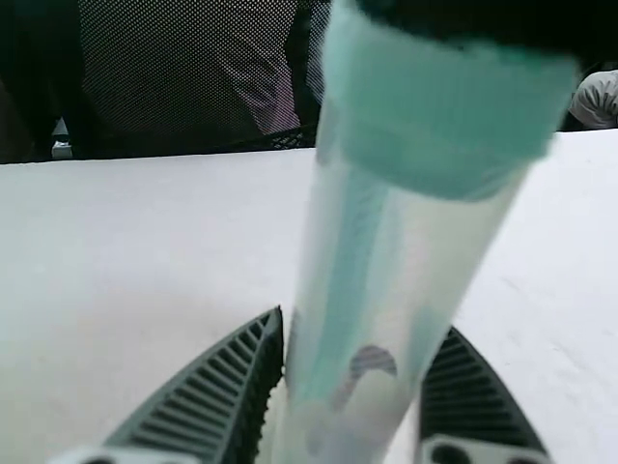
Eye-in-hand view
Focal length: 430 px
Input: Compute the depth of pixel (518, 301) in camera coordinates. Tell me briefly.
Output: The distance between the lens and pixel (518, 301) is 28.7 cm.
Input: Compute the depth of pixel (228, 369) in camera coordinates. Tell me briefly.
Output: The distance between the lens and pixel (228, 369) is 10.0 cm.
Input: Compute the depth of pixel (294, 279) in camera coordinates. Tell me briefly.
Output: The distance between the lens and pixel (294, 279) is 29.1 cm.
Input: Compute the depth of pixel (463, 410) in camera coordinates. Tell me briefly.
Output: The distance between the lens and pixel (463, 410) is 8.8 cm.
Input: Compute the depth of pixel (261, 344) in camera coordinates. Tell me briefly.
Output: The distance between the lens and pixel (261, 344) is 11.2 cm.
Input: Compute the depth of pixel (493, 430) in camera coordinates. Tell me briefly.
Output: The distance between the lens and pixel (493, 430) is 8.2 cm.
